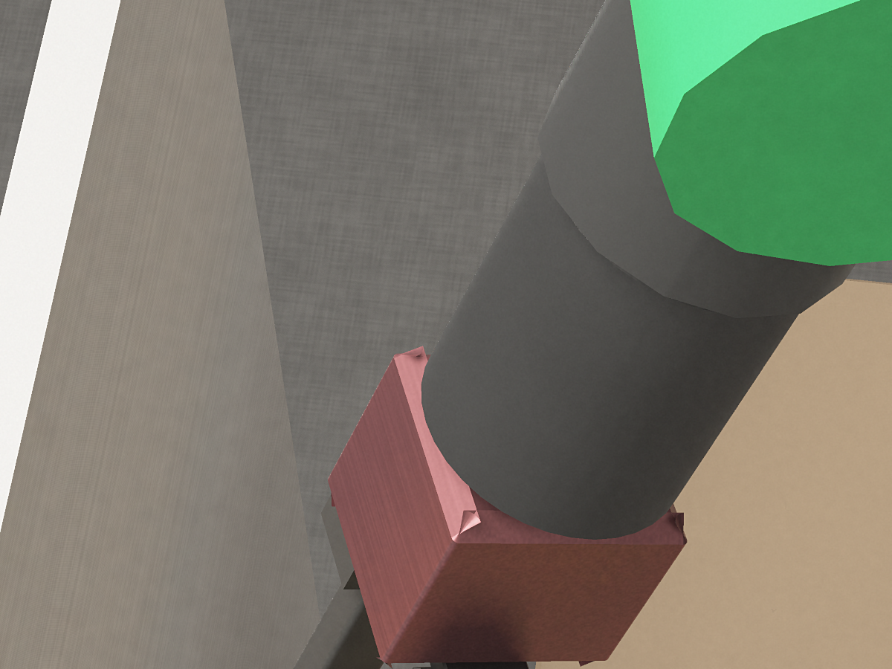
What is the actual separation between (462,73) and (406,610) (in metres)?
1.535

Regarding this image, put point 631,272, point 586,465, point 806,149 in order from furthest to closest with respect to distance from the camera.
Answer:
point 586,465 → point 631,272 → point 806,149

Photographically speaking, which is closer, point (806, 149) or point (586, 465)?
point (806, 149)

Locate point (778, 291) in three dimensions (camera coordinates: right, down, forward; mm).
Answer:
(60, -8, 580)

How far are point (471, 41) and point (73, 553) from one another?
1.260m

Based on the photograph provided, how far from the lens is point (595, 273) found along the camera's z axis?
23.12 inches

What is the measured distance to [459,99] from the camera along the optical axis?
84.84 inches

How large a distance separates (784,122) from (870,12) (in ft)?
0.103

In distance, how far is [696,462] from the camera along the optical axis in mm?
632

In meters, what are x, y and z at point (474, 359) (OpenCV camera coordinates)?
(0.006, 0.005, 0.620)

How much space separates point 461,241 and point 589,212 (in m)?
1.522

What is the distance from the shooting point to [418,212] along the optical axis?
2.112 m

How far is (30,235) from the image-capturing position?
35.37 inches

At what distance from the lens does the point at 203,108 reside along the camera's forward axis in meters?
1.093

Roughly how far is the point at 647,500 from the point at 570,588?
0.113ft

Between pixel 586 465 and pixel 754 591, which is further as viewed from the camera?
pixel 754 591

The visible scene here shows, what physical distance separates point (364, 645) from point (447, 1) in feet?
4.909

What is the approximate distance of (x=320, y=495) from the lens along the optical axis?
2012 mm

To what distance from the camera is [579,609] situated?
26.06 inches

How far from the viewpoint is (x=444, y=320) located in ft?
6.796

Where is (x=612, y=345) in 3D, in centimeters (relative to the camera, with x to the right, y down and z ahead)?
(3.1, 0.2, 59.4)

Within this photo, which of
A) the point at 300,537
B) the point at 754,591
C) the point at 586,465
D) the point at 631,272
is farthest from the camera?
the point at 300,537

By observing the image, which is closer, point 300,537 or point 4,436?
point 4,436
